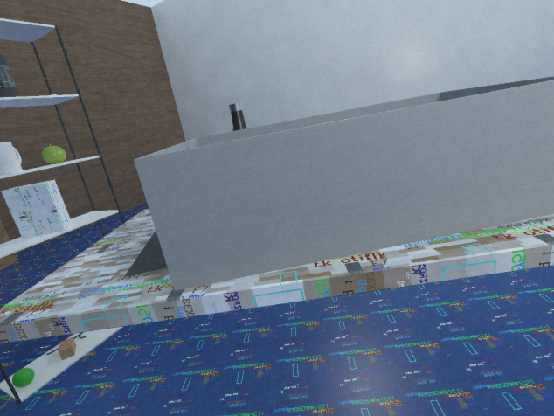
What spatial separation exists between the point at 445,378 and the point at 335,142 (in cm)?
89.6

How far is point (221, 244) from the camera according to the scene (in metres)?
0.38

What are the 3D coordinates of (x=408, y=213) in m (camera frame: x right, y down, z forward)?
(0.167, 0.007, 0.393)

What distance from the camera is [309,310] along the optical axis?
51.96 inches

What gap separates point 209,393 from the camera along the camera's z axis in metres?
1.00

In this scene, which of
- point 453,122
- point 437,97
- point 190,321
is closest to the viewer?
point 453,122

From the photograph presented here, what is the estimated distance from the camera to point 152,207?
0.36 meters

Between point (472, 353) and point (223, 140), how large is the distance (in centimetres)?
99.0

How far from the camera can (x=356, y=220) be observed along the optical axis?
39.0 cm

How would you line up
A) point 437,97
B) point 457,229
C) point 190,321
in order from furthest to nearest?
point 190,321 > point 437,97 > point 457,229

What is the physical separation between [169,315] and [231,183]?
181mm

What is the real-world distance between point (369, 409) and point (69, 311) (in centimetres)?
81.4

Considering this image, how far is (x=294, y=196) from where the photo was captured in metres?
0.38

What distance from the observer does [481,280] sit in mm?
1303

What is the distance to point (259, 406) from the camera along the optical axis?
924mm

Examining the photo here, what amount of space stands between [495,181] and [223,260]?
0.36m

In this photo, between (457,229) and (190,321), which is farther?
(190,321)

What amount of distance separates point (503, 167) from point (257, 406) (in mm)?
908

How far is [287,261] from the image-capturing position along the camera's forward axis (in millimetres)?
398

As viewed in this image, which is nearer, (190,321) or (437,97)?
(437,97)

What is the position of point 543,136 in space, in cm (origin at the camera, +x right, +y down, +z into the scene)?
(32.8, -8.8, 38.0)

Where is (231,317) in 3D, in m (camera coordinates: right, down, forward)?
(-0.204, 0.486, 1.373)

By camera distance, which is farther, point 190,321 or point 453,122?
point 190,321
